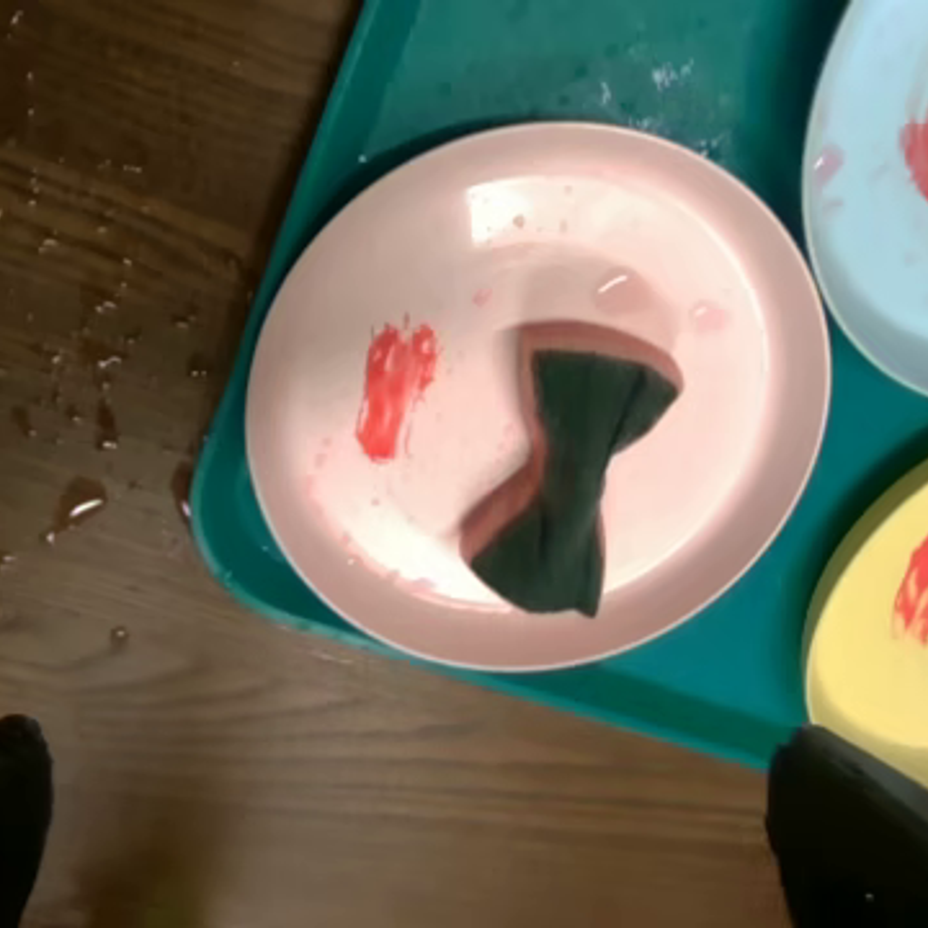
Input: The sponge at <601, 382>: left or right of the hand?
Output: right
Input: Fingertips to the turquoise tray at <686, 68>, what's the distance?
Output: 227 mm
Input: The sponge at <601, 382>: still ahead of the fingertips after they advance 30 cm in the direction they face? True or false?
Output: false
